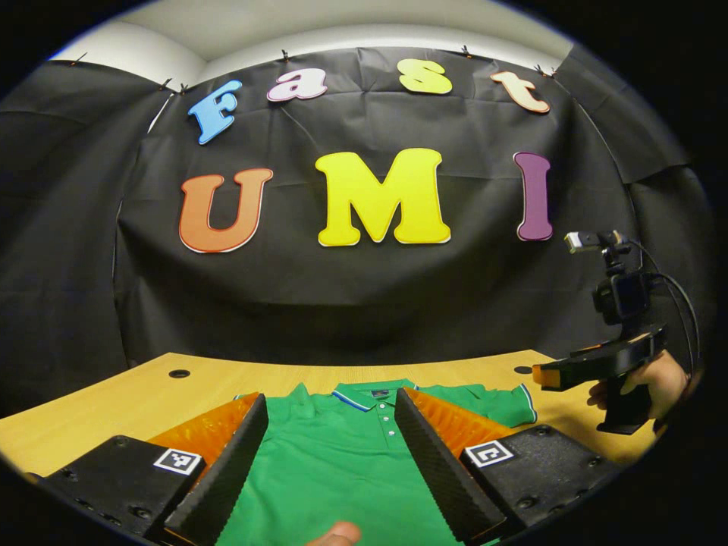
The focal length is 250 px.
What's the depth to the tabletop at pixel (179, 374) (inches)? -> 15.8
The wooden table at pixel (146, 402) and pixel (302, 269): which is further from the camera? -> pixel (302, 269)
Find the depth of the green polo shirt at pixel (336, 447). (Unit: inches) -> 10.3
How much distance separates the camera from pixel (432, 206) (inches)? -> 22.6
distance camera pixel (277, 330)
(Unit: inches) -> 23.9
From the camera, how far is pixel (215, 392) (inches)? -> 14.6
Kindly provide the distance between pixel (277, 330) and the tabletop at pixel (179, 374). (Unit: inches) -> 11.9
